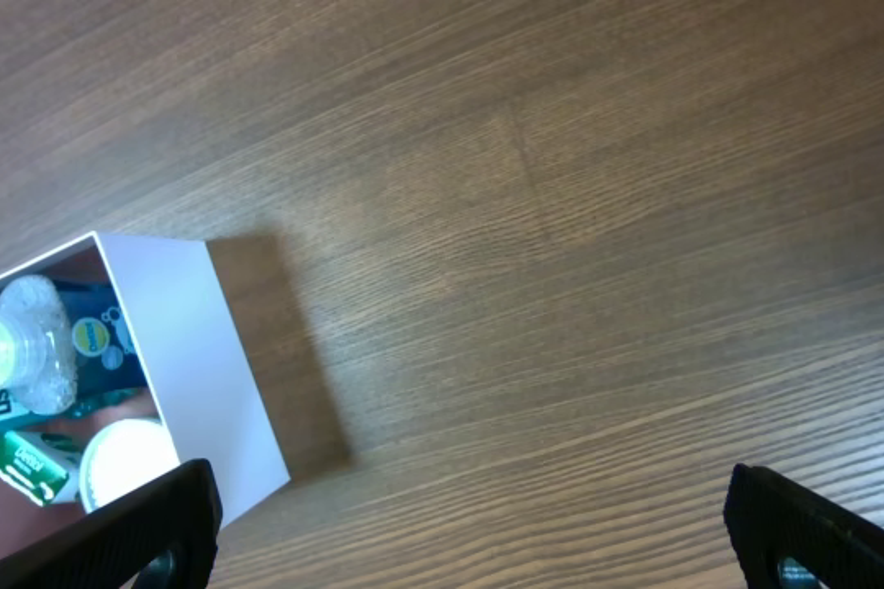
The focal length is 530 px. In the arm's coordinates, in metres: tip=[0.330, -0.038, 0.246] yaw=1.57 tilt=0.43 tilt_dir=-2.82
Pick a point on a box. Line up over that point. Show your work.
Box: pixel (157, 270)
Where the gripper would land: (544, 337)
Gap right in the image ≈ -0.244 m
Gap up in the image ≈ 0.042 m
Image right, in the arm's axes = (cos(yaw), sin(yaw)) = (cos(1.57), sin(1.57)) = (0.001, 1.000)
Image up, in the arm's axes = (-sin(yaw), cos(yaw)) = (-1.000, 0.001)
Move = gap right × image right + gap up × image up = -0.244 × (0.001, 1.000) + 0.042 × (-1.000, 0.001) = (-0.042, -0.244) m
Goal = tip + move = (0.330, -0.038) + (-0.042, -0.244) = (0.288, -0.282) m
Distance to move = √((-0.042)² + (-0.244)²) = 0.248 m
Lined up before moving (within 0.02 m)? 0.248 ≥ 0.02, so no
